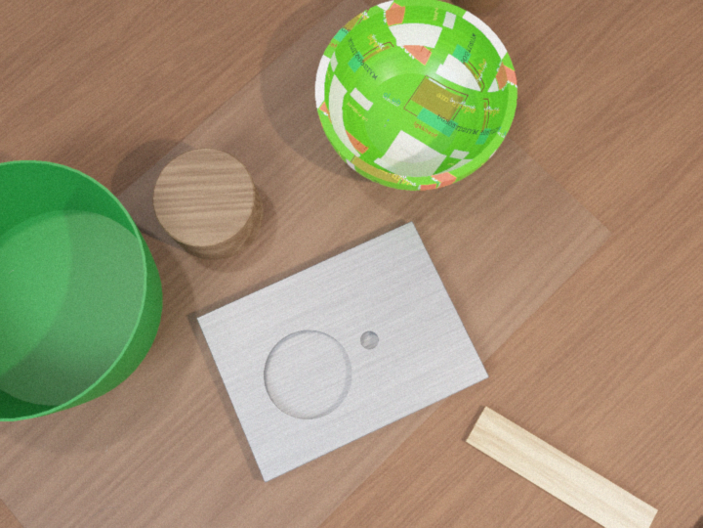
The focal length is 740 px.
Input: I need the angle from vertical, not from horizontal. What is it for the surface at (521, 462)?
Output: 90°
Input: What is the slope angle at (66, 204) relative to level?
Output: 80°
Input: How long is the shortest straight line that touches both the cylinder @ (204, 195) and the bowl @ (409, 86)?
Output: 0.049 m
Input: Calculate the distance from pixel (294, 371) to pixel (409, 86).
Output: 0.191 m
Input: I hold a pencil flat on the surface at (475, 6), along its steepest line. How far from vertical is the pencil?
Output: 0°
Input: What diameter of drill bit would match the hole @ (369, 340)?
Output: 0.011 m
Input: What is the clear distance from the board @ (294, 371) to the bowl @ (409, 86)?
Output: 0.021 m
